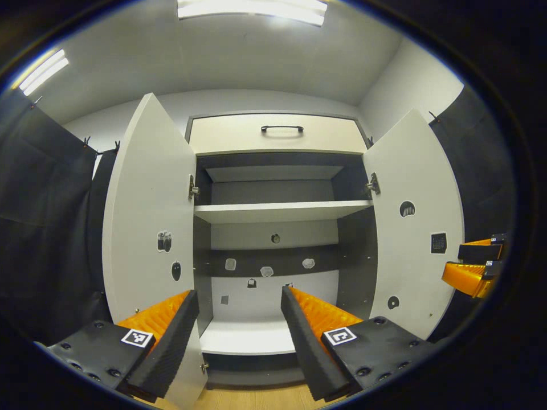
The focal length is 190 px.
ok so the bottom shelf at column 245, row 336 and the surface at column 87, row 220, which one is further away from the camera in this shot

Farther: the surface at column 87, row 220

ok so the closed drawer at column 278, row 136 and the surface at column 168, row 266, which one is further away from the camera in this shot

Farther: the closed drawer at column 278, row 136

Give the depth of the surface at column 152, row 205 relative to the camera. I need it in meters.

Looks like 0.230 meters.

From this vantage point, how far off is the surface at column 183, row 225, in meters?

I'd estimate 0.357 meters.

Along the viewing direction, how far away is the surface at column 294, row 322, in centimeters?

The depth is 9.2 centimeters.

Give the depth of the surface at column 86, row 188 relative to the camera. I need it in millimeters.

Looks like 577 millimeters.

